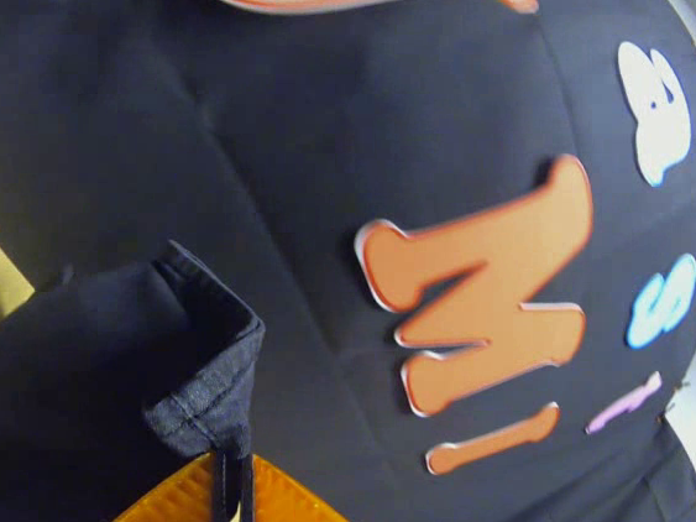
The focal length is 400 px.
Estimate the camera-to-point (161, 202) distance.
Approximately 0.414 meters.

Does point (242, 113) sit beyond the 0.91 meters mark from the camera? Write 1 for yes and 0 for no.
0

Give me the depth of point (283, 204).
0.436 meters, roughly.

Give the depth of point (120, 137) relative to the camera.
0.368 meters from the camera.

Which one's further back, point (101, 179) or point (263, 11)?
Point (101, 179), it's more distant.

